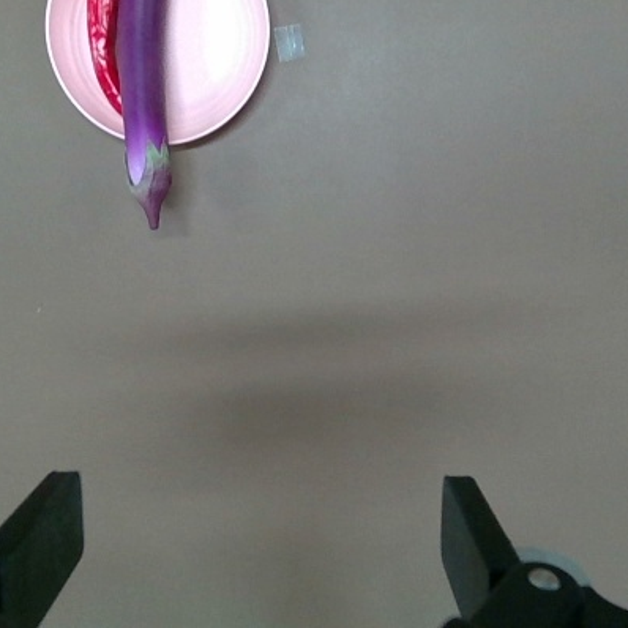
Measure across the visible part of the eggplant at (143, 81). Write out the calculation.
Actual size: about 3.7 cm
Opposite edges: (120, 82), (165, 81)
Size in pixels = sqrt((165 - 120)^2 + (82 - 81)^2) = 45 px
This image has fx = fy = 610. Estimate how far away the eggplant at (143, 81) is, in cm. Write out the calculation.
Distance = focal length * actual size / size in pixels = 610 * 3.7 / 45 = 50.2 cm
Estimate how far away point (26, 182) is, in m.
0.579
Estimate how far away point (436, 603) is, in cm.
62.0
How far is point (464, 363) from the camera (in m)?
0.587
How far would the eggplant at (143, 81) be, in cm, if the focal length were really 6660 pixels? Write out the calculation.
Distance = focal length * actual size / size in pixels = 6660 * 3.7 / 45 = 547.6 cm
